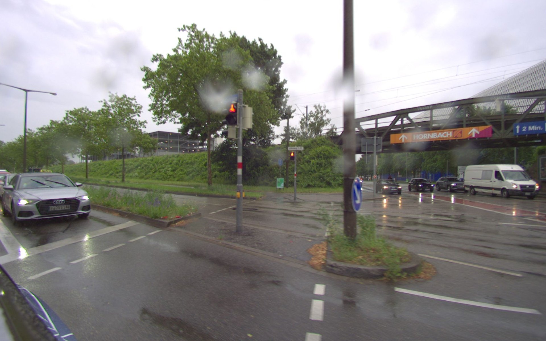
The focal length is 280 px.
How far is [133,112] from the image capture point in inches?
1407

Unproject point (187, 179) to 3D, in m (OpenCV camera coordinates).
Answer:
(-12.97, 1.52, 45.34)

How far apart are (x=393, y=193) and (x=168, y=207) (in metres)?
22.8

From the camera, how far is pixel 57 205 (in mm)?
8139

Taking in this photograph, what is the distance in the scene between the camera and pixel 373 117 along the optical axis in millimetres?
33615

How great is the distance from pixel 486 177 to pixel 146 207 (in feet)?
85.6

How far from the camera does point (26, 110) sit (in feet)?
99.5

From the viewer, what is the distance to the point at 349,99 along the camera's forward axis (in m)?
4.97

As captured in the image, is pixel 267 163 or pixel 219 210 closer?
pixel 219 210

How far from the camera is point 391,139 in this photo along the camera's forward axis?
31.7 metres

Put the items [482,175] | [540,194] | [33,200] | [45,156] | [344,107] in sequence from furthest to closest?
[45,156] > [482,175] > [540,194] > [33,200] > [344,107]

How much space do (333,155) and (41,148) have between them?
2540 inches

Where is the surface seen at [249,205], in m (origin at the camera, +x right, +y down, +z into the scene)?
(-1.05, 1.84, 15.20)

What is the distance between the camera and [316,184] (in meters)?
28.7

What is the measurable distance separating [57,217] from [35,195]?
84 cm

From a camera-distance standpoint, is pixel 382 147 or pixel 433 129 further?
pixel 433 129

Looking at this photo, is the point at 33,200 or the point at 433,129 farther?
the point at 433,129

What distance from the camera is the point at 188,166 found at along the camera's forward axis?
51.0m

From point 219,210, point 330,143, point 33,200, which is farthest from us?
point 330,143

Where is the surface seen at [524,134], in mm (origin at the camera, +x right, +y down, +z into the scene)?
(21952, -2888, 24363)

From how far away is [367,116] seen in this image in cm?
3413

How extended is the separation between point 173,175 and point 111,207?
40922 mm

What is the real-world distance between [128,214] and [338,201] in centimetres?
1320
